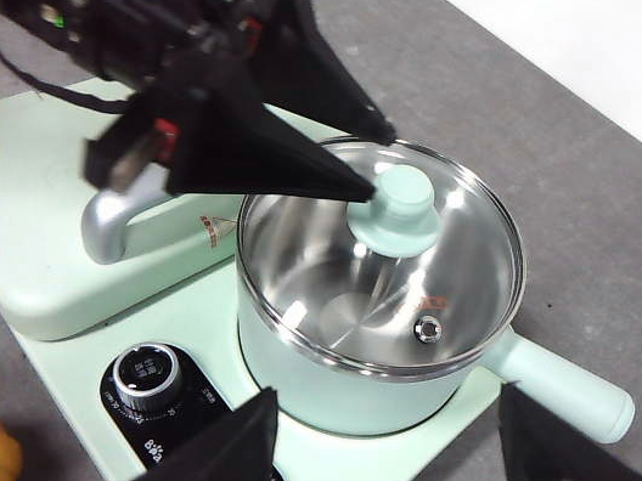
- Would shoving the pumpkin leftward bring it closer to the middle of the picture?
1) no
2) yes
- 1) no
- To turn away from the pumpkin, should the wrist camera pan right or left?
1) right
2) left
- 1) right
